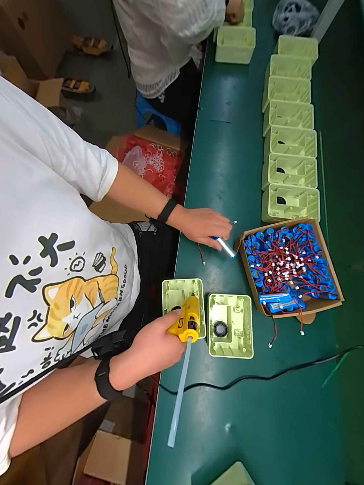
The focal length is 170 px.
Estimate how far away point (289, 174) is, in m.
0.491
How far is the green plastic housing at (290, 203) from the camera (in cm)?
49.4
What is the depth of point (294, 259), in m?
0.385
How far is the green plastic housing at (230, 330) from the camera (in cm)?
42.6
